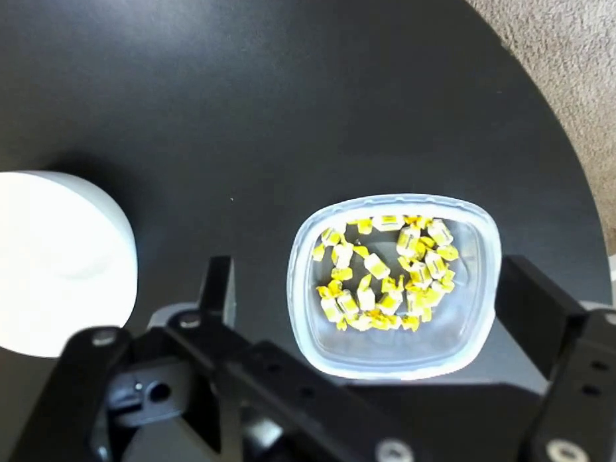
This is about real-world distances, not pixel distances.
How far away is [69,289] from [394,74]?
34.5cm

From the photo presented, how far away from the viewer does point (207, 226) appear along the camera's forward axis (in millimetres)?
439

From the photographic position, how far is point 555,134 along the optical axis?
41.5 cm

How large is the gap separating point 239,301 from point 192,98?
0.198 metres

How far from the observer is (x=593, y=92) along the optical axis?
119.7 cm

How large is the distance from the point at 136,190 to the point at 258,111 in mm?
129

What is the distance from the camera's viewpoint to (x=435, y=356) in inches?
18.48

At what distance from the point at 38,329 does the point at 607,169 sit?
4.401 ft

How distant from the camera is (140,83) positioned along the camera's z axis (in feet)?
1.261

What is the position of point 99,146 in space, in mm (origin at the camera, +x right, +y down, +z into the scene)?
(-178, -72, 404)

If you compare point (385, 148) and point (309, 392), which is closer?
point (309, 392)

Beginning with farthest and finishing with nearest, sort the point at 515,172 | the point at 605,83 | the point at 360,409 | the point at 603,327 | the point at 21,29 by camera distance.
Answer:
the point at 605,83 > the point at 515,172 > the point at 21,29 > the point at 603,327 > the point at 360,409

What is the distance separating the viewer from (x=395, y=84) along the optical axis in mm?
394

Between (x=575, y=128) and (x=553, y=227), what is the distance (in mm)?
927

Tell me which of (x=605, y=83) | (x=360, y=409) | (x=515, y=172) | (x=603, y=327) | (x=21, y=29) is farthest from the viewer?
(x=605, y=83)

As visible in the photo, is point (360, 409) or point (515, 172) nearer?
point (360, 409)

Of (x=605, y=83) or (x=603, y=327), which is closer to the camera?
(x=603, y=327)

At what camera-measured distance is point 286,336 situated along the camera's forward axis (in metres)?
0.492

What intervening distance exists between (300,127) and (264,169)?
48mm

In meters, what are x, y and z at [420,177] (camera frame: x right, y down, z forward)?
(0.096, -0.046, 0.427)

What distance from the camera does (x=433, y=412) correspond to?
88mm

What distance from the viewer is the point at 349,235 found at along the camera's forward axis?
1.453ft

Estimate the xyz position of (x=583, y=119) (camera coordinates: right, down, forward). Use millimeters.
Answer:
(664, -270, 1225)
